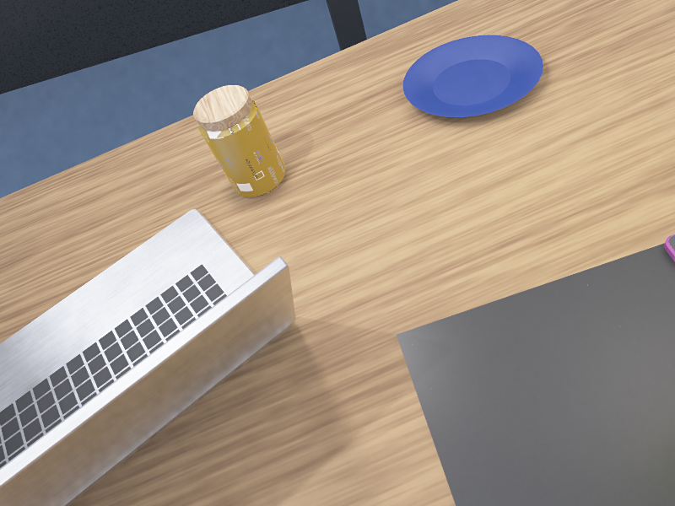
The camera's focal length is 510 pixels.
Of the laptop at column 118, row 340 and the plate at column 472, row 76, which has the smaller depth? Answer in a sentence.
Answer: That would be the laptop.
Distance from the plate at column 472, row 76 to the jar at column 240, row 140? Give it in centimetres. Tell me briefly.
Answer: Straight line: 31.1 cm.
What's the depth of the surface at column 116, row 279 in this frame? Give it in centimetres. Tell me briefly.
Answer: Close to 58.1 cm.
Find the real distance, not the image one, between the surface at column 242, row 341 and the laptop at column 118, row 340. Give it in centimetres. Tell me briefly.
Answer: Around 20.9 cm.
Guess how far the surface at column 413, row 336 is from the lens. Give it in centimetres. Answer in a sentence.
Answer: It's roughly 44.8 cm from the lens.
